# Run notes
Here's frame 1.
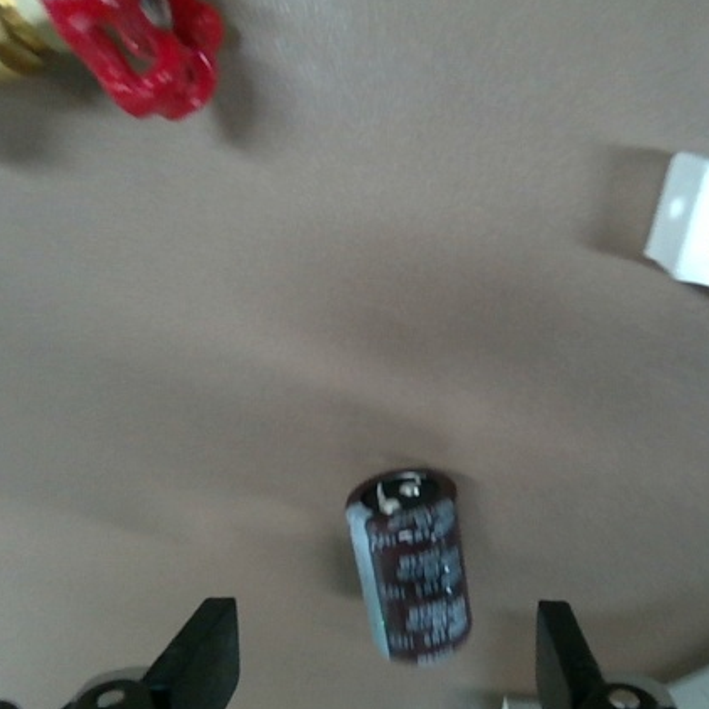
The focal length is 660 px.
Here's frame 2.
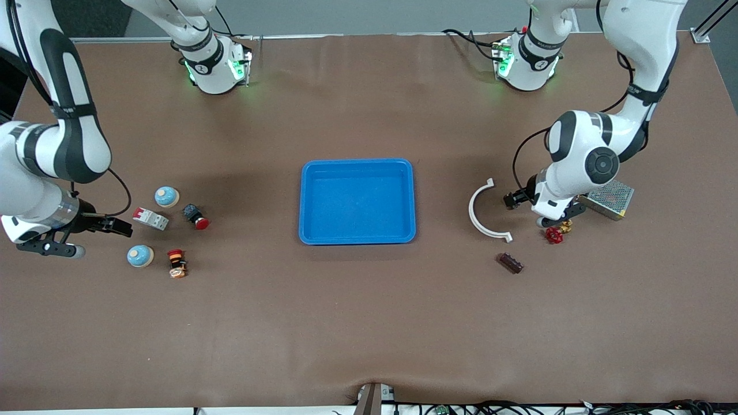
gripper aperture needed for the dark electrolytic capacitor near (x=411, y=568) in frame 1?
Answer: 29 mm
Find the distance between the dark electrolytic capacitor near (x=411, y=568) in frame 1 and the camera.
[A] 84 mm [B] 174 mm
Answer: [B] 174 mm
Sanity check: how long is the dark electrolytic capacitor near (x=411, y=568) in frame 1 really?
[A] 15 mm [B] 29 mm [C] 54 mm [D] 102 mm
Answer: [C] 54 mm
